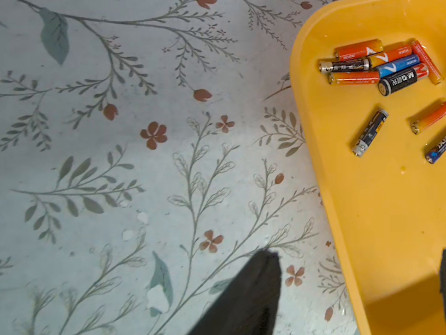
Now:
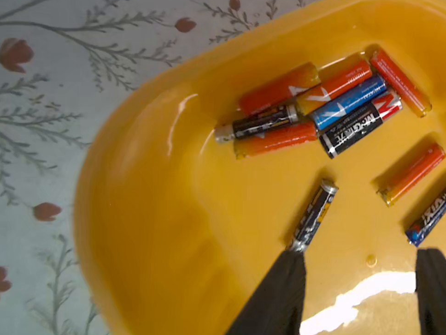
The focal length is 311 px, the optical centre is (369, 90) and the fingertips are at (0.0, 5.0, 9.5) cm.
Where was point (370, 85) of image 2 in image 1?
[411, 58]
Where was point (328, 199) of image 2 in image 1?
[383, 118]
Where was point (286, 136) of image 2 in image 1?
[362, 76]
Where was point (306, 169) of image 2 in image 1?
[368, 102]
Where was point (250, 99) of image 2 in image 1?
[342, 51]
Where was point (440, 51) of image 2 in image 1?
out of view
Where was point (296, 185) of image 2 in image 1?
[361, 110]
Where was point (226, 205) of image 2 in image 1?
[320, 111]
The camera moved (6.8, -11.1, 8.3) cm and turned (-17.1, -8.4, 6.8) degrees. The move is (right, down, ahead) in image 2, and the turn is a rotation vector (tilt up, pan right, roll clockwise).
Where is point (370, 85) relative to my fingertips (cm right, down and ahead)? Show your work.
In image 1: (411, 58)
Lens distortion: small
Without the rotation = (411, 58) rotated by (17.1, 8.4, -6.8) degrees = (454, -53)
Disparity in y = -53 - 85 = -138 px
Pixels from centre = -53 - 90 = -143 px
Depth = (focal length * move down - pixels from centre * move ahead) / disparity = (311 * (-11.1) - (-143) * 8.3) / (-138) = (-3452.1 - (-1186.9)) / (-138) = -2265.2 / (-138) = 16.4 cm
Right of the camera = (x - centre x) * depth / focal length = (370 - 369) * 16.4 / 311 = 0.1 cm
Down from the camera = (y - centre y) * depth / focal length = (85 - 90) * 16.4 / 311 = -0.3 cm
From the fingertips = (right, down, depth) - fingertips = (0.1, -0.3, 16.4) - (0.0, 5.0, 9.5) = (0.1, -5.3, 6.9) cm
Between the fingers? no
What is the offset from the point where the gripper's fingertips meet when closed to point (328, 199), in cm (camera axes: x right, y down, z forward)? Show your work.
In image 1: (383, 118)
Lens distortion: small
Without the rotation = (383, 118) rotated by (17.1, 8.4, -6.8) degrees = (428, 19)
Disparity in y = 19 - 199 = -180 px
Pixels from centre = 19 - 90 = -71 px
Depth = (focal length * move down - pixels from centre * move ahead) / disparity = (311 * (-11.1) - (-71) * 8.3) / (-180) = (-3452.1 - (-589.3)) / (-180) = -2862.8 / (-180) = 15.9 cm
Right of the camera ~ -2.1 cm
Down from the camera ~ 5.2 cm
From the fingertips = (right, down, depth) - fingertips = (-2.1, 5.2, 15.9) - (0.0, 5.0, 9.5) = (-2.1, 0.2, 6.4) cm
Between the fingers? no
